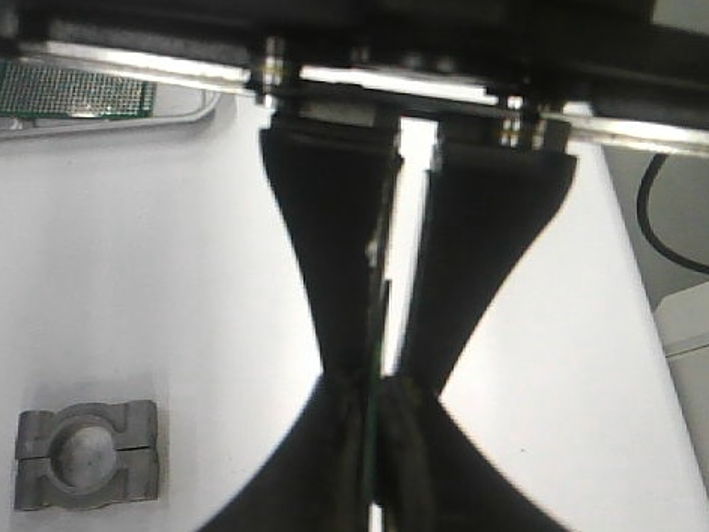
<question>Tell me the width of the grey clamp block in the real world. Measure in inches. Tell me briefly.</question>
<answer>It's about 2.1 inches across.</answer>
